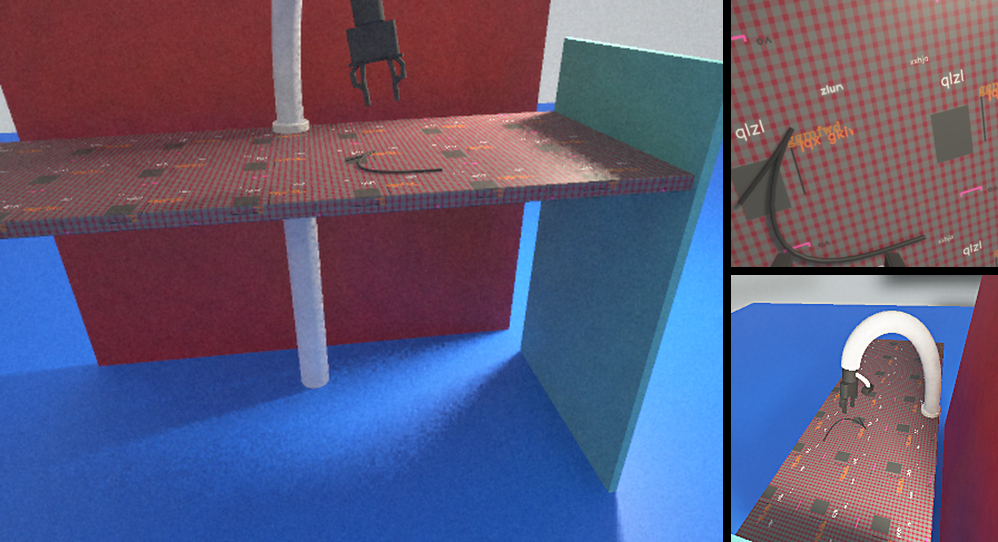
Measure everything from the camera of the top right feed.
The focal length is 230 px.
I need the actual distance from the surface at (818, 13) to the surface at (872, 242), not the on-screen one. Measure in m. 0.230
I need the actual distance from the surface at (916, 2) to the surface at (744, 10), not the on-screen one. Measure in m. 0.150
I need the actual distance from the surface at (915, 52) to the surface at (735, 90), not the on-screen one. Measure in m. 0.167
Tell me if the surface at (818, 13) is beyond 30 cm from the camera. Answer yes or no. No.
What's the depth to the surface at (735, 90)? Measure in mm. 190
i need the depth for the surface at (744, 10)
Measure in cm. 18.4
